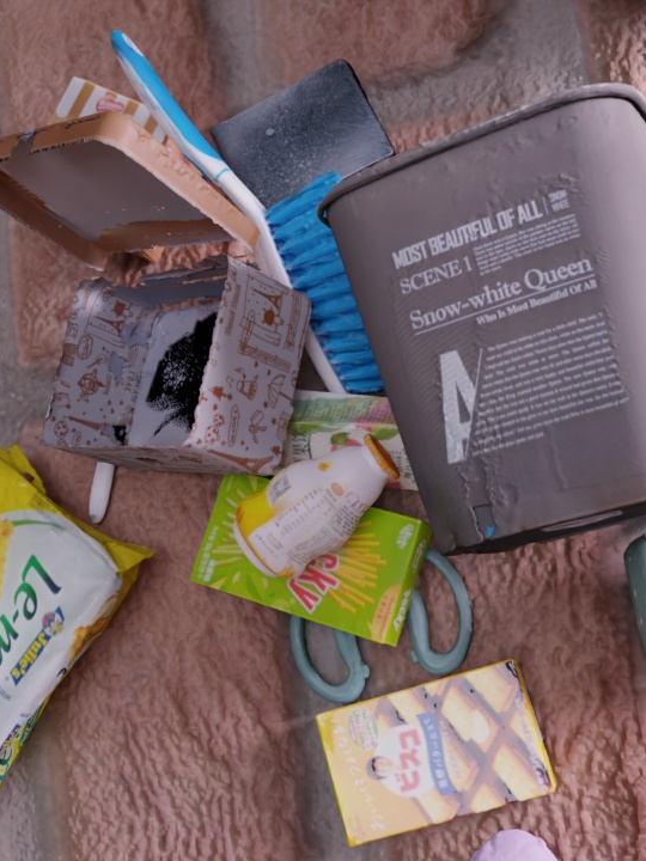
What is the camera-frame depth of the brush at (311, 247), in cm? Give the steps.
Edge pixels: (121, 32), (355, 391)
Physical span parallel to the image plane ≈ 29.8 cm
Apparent span = √((355 − 121)² + (391 − 32)²) = 429 px
Focal length ≈ 1100 px
Distance = focal length × physical span / apparent span = 1100 × 29.8 / 429 = 76.4 cm
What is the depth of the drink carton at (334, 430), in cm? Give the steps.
Edge pixels: (283, 458), (417, 487)
Physical span parallel to the image plane ≈ 9.4 cm
Apparent span = √((417 − 283)² + (487 − 458)²) = 137 px
Distance = focal length × physical span / apparent span = 1100 × 9.4 / 137 = 75.5 cm
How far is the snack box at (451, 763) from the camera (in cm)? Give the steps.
Edge pixels: (332, 783), (539, 725)
Physical span parallel to the image plane ≈ 14.1 cm
Apparent span = √((539 − 332)² + (783 − 725)²) = 215 px
Distance = focal length × physical span / apparent span = 1100 × 14.1 / 215 = 72.1 cm
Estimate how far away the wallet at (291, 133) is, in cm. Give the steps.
Edge pixels: (236, 174), (372, 105)
Physical span parallel to the image plane ≈ 11.6 cm
Apparent span = √((372 − 236)² + (174 − 105)²) = 153 px
Distance = focal length × physical span / apparent span = 1100 × 11.6 / 153 = 83.4 cm
